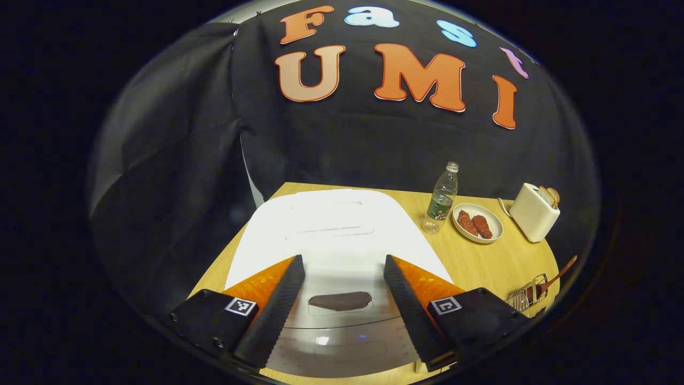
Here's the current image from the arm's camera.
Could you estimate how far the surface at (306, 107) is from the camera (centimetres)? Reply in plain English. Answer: The z-distance from the camera to the surface at (306, 107) is 60.8 cm.
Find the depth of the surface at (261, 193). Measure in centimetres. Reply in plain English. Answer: The camera is separated from the surface at (261, 193) by 95.9 cm.
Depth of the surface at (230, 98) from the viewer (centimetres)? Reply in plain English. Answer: The estimated depth of the surface at (230, 98) from the camera is 59.2 cm.
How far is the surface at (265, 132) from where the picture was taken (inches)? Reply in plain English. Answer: From the lens, the surface at (265, 132) is about 29.0 in away.
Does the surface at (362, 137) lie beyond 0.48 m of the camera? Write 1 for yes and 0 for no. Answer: 1
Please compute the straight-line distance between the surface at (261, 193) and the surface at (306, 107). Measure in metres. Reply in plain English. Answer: Taking depth into account, the surface at (261, 193) and the surface at (306, 107) are 0.634 m apart.
